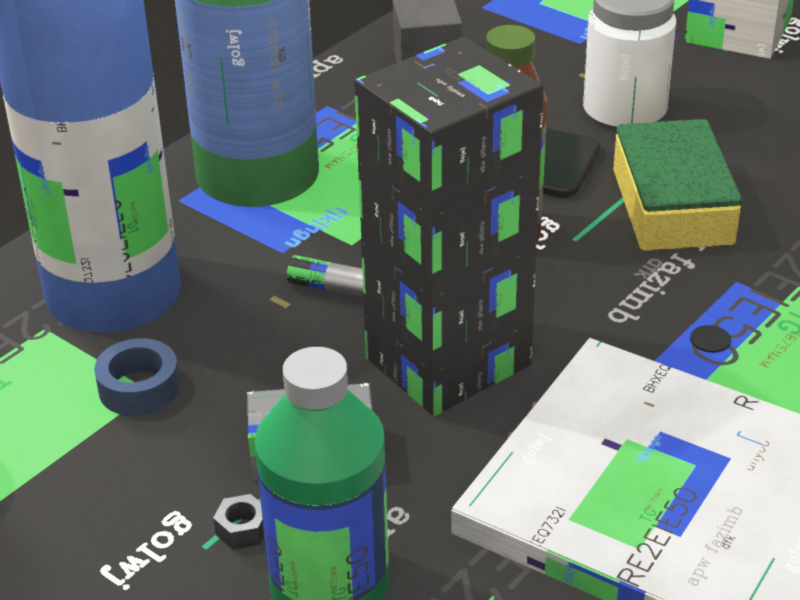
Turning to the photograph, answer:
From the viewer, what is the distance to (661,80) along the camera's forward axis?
3.776 feet

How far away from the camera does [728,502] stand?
0.852m

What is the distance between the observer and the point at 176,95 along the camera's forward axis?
2727 mm

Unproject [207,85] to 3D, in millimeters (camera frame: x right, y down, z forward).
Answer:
(-127, -142, 1053)

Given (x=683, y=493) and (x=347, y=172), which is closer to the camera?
(x=683, y=493)

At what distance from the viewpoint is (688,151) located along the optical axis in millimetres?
1081

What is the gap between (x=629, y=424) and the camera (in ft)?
2.956

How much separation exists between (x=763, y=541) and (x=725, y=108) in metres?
0.457

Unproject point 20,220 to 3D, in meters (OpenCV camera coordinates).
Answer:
(-0.583, -0.122, 2.448)

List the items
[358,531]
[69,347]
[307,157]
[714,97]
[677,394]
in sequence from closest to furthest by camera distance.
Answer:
1. [358,531]
2. [677,394]
3. [69,347]
4. [307,157]
5. [714,97]

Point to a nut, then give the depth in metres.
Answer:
[239, 531], 0.850 metres

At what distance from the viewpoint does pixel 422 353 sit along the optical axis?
0.915 meters

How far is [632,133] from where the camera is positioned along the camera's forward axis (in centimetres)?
110.0

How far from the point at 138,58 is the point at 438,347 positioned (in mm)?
238

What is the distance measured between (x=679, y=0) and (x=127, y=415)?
2.087 ft

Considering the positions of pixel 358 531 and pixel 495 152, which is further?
pixel 495 152

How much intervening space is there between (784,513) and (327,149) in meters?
0.464

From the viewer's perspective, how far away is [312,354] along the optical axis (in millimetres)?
755

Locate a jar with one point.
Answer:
(629, 60)
